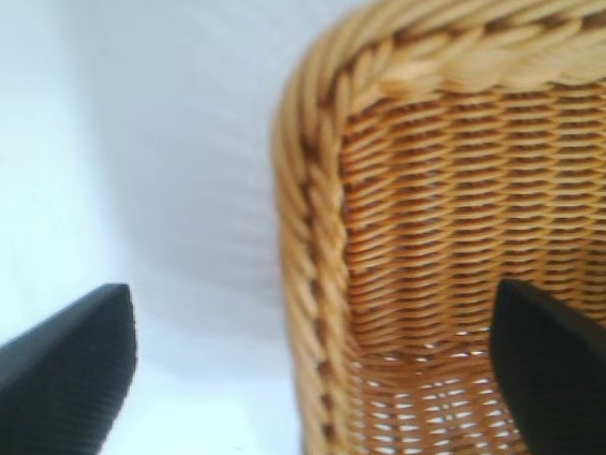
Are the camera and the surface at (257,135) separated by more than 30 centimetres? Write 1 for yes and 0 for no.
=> 0
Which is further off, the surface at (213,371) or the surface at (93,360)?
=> The more distant is the surface at (213,371).
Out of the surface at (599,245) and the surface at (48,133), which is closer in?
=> the surface at (48,133)
